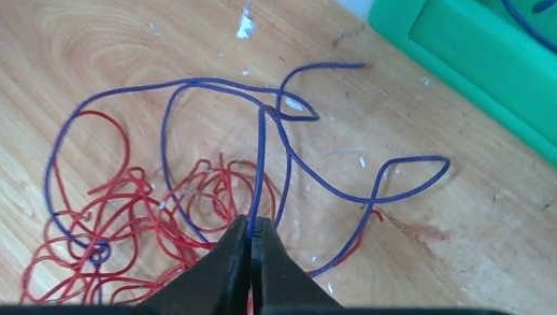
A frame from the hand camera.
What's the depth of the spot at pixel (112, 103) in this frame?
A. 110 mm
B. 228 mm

B. 228 mm

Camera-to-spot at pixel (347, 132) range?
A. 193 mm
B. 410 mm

A. 193 mm

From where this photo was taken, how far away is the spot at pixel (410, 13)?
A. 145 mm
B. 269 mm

A. 145 mm

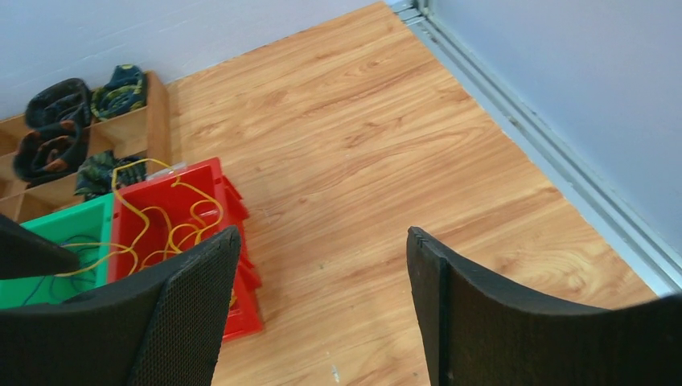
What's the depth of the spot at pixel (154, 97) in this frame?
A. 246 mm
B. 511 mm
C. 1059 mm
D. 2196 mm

B. 511 mm

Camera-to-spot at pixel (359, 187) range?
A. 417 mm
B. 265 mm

A. 417 mm

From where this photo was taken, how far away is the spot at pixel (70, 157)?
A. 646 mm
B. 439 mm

B. 439 mm

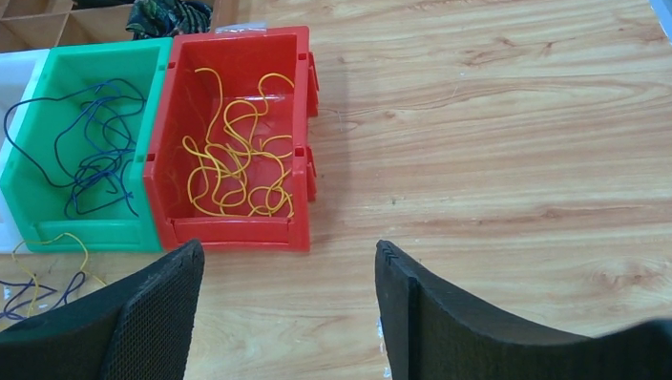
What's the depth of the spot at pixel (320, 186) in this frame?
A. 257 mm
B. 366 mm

B. 366 mm

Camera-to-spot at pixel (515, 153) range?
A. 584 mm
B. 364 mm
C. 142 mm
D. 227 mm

B. 364 mm

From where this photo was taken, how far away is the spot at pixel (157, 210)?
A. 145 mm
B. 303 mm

B. 303 mm

